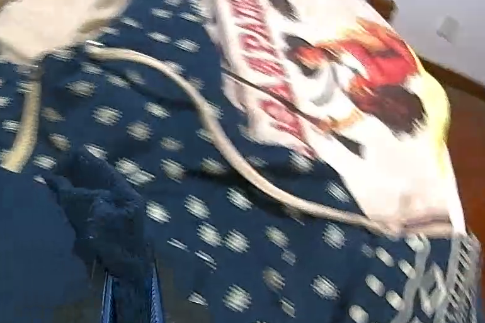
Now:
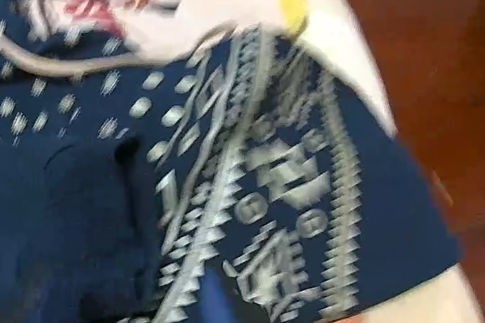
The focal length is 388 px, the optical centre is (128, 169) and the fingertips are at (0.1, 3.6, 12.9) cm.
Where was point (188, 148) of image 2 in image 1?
out of view
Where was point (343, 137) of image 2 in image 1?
out of view
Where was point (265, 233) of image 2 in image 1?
out of view
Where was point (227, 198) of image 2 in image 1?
out of view
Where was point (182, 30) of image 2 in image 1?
[376, 186]
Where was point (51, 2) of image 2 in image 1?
[243, 88]
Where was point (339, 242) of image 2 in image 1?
out of view
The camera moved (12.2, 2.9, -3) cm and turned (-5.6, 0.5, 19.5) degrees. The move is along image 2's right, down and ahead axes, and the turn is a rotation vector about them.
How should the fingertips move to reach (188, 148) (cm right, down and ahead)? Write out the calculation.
Same point in image 1: out of view, so can't triangulate
Depth ≈ 16.7 cm
Right of the camera = (x − centre x) × depth ÷ focal length = (188 − 128) × 16.7 ÷ 388 = 2.6 cm
Down from the camera = (y − centre y) × depth ÷ focal length = (148 − 169) × 16.7 ÷ 388 = -0.9 cm
Offset = (right, down, depth) − fingertips = (2.6, -0.9, 16.7) − (0.1, 3.6, 12.9) = (2.5, -4.5, 3.8) cm
Between the fingers? no
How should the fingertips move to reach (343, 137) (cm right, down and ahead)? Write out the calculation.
Same point in image 1: out of view, so can't triangulate
Depth ≈ 18.5 cm
Right of the camera ≈ 11.6 cm
Down from the camera ≈ -1.7 cm
Offset = (right, down, depth) − fingertips = (11.6, -1.7, 18.5) − (0.1, 3.6, 12.9) = (11.5, -5.3, 5.6) cm
Between the fingers? no
